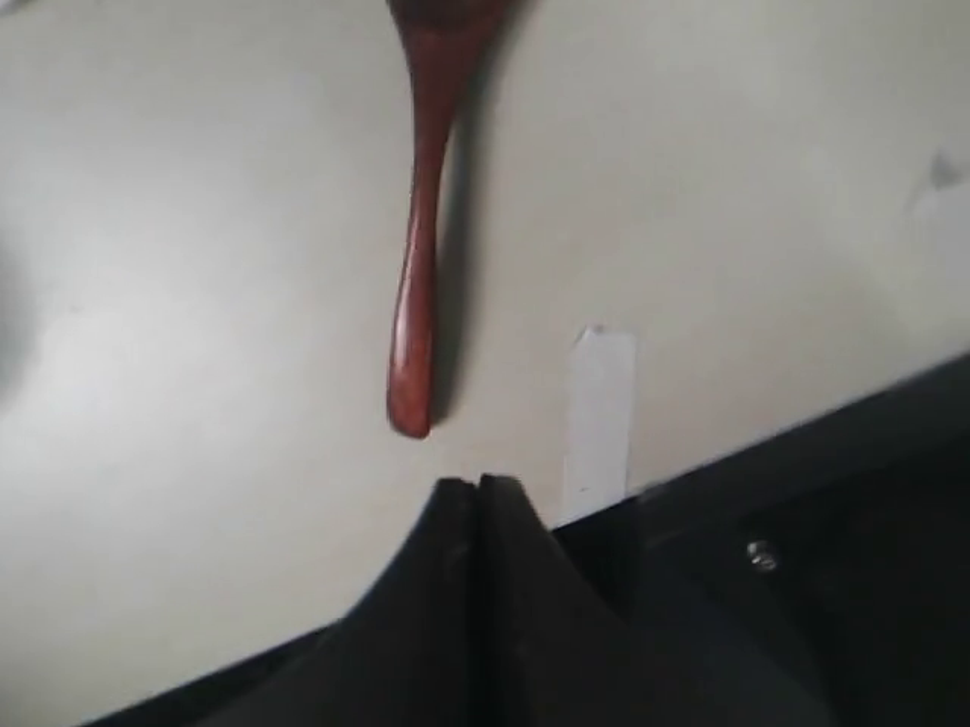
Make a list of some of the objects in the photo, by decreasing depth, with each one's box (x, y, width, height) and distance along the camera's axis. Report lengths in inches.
- white tape strip: [561, 327, 76, 197]; 9.0 in
- red wooden spoon: [386, 0, 129, 439]; 7.5 in

